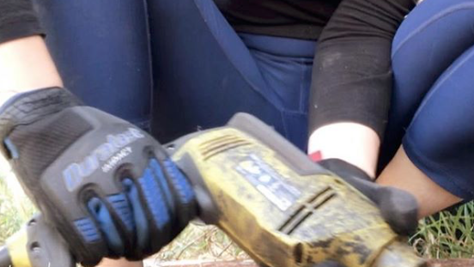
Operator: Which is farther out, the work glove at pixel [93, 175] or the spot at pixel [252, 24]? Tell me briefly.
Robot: I think the spot at pixel [252, 24].
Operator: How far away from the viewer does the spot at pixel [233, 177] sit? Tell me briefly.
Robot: 1.21 m.
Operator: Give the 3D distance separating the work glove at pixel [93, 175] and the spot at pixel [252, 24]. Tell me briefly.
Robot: It comes to 0.54 m.
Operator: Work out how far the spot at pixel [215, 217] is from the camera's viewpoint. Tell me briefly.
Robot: Depth: 1.21 m.
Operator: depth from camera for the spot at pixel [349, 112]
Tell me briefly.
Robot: It's 1.48 m away.
